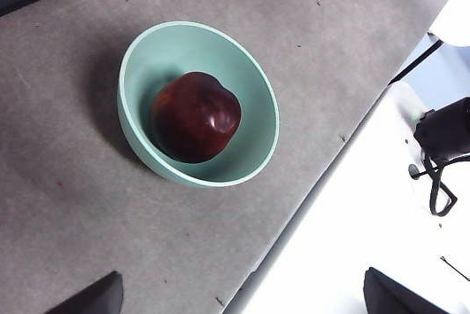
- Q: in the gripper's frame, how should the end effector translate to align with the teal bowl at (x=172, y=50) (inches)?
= 2.2 to the left and 2.3 up
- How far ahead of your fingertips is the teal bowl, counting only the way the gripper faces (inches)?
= 8.4
